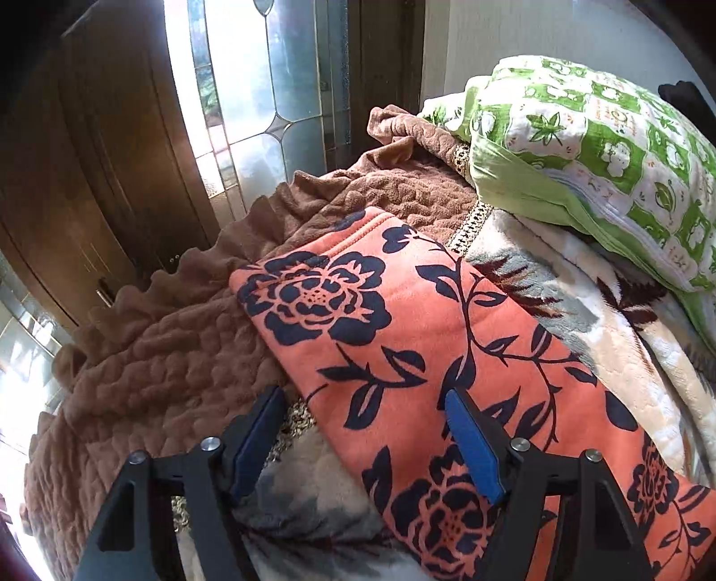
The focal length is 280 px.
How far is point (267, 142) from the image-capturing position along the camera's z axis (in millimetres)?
445

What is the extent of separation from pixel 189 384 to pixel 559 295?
0.231 metres

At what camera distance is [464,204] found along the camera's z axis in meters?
0.204

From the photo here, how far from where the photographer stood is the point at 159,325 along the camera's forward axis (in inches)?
4.81

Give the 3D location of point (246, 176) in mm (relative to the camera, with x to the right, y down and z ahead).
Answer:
(-234, -279, 466)

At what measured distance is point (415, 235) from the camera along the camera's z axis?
0.171 metres

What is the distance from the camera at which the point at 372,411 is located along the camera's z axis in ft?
0.348

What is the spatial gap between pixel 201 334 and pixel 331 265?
83 mm

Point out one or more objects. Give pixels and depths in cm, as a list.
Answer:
- floral garment (430,358): 12.4 cm

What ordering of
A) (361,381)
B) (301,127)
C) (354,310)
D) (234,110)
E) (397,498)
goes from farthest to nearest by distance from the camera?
(301,127) > (234,110) > (354,310) > (361,381) > (397,498)

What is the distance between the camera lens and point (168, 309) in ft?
0.429

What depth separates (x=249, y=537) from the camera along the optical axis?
0.256 ft

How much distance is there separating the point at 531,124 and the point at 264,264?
18.9cm

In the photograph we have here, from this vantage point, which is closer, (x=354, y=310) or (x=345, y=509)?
(x=345, y=509)

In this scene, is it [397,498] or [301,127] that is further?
[301,127]

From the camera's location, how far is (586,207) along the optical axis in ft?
0.429

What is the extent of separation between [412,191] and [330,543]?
232 mm

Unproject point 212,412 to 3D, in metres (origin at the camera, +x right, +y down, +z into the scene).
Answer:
(-0.069, 0.045, 0.107)
